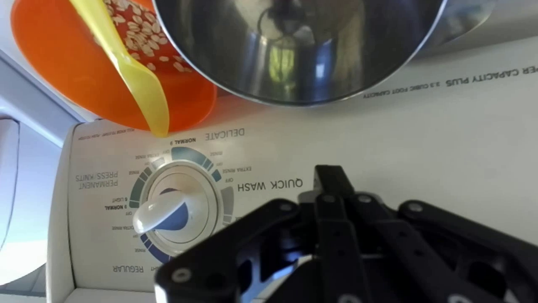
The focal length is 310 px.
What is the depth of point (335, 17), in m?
0.15
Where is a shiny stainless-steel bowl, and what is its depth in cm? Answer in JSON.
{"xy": [302, 63], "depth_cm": 16.7}
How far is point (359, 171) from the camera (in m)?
0.19
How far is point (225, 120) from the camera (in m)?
0.23
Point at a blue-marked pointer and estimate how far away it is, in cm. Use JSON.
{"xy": [176, 210], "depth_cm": 21.0}
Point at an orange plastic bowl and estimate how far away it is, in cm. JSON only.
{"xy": [63, 75], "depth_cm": 21.2}
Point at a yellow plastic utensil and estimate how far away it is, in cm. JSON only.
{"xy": [143, 90], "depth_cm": 19.8}
